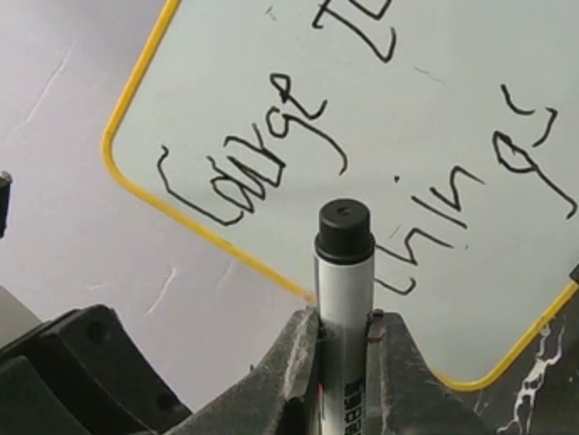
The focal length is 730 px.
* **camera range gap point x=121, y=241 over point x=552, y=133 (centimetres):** 40.4
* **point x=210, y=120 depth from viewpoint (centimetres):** 42.1
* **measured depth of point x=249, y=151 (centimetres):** 42.4
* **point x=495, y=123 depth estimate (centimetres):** 38.3
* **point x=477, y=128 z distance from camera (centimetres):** 38.6
